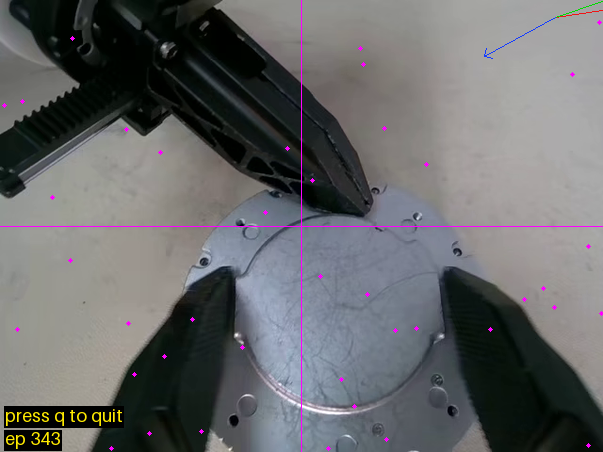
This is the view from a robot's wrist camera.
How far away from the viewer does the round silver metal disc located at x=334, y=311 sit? 3.8 inches.
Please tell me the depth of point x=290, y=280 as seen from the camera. 4.0 inches.
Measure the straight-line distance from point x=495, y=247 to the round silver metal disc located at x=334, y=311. 3.3 inches.
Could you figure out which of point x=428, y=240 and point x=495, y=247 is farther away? Point x=495, y=247.
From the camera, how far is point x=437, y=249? 4.2 inches.
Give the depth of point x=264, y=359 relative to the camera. 3.7 inches.
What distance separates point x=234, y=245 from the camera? 4.3 inches.
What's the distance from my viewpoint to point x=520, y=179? 6.2 inches.
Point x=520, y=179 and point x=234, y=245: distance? 4.9 inches.
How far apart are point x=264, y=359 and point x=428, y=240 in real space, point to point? 2.2 inches.
